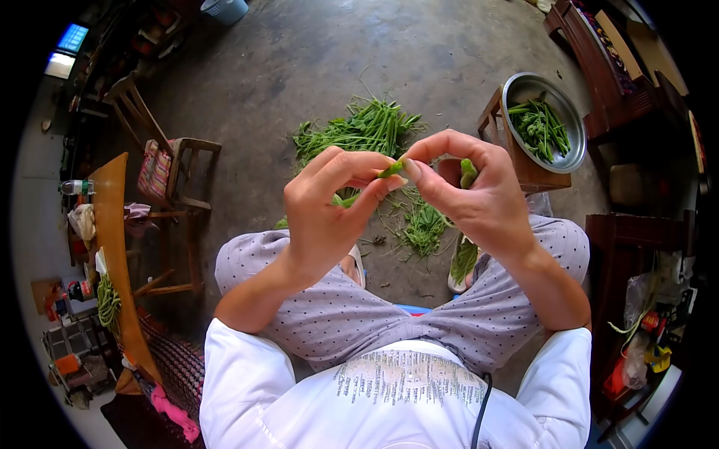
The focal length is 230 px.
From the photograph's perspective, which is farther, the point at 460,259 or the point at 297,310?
the point at 297,310

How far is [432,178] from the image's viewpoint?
154 millimetres

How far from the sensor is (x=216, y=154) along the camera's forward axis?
919 mm

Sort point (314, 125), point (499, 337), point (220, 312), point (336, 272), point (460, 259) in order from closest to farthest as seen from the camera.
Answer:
point (460, 259) < point (220, 312) < point (499, 337) < point (336, 272) < point (314, 125)

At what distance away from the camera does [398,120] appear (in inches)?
28.52

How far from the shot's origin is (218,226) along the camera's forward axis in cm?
95.3

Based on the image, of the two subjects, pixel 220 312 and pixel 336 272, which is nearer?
pixel 220 312

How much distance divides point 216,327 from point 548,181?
0.737 metres

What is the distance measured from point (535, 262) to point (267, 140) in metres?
0.985

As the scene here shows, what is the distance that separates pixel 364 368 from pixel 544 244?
12.65 inches

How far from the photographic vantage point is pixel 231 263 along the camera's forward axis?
0.320 meters

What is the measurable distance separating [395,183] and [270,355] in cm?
25.7

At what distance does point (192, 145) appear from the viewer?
0.728 m

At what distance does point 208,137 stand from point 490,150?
4.116ft

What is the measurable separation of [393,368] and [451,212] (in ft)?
0.762

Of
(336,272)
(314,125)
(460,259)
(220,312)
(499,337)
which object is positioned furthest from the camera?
(314,125)

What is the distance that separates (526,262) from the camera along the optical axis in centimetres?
14.6

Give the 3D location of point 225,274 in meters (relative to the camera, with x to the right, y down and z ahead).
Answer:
(-0.221, 0.080, 0.318)

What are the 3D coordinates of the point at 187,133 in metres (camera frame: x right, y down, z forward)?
(-1.014, -0.528, 0.970)

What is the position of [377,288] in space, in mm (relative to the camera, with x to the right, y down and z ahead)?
(55, 228, 811)

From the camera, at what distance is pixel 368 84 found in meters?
0.775

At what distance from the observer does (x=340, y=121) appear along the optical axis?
2.554ft
